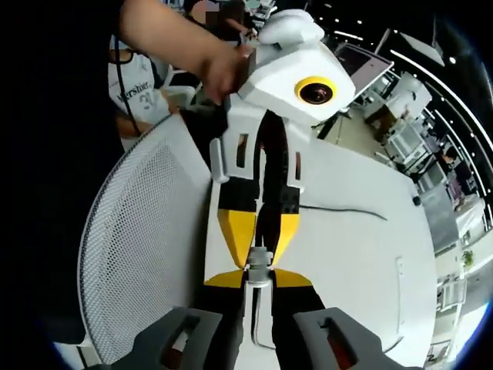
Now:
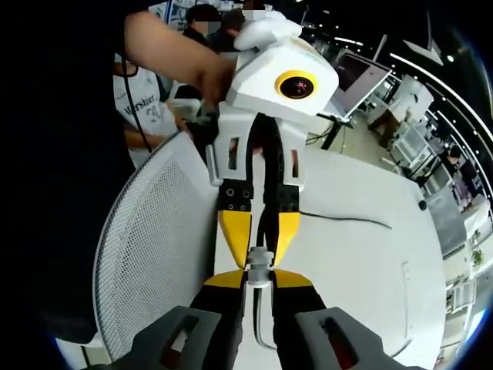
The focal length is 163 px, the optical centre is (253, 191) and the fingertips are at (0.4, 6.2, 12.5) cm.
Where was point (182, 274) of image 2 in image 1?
[171, 265]
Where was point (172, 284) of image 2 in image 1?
[161, 276]
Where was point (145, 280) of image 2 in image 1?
[133, 273]
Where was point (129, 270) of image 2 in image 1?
[115, 262]
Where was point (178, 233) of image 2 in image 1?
[167, 221]
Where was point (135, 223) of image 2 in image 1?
[122, 210]
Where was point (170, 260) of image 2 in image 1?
[159, 250]
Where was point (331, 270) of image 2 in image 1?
[326, 263]
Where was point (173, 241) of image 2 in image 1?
[162, 230]
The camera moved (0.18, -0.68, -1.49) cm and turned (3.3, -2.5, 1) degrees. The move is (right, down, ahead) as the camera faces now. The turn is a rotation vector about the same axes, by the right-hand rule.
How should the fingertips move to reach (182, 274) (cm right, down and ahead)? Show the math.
In image 1: (171, 265)
Lens distortion: too large to triangulate
Estimated depth ≈ 22.9 cm
Right of the camera ≈ -11.9 cm
Down from the camera ≈ 14.0 cm
Offset = (right, down, depth) - fingertips = (-11.9, 14.0, 22.9) - (0.4, 6.2, 12.5) = (-12.3, 7.8, 10.4) cm
Would closing now pinch that exact spot? no
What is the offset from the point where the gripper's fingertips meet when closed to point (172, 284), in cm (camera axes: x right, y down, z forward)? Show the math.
In image 1: (161, 276)
Lens distortion: too large to triangulate
Estimated depth ≈ 20.0 cm
Right of the camera ≈ -12.6 cm
Down from the camera ≈ 14.3 cm
Offset = (right, down, depth) - fingertips = (-12.6, 14.3, 20.0) - (0.4, 6.2, 12.5) = (-13.0, 8.1, 7.5) cm
Would closing now pinch that exact spot? no
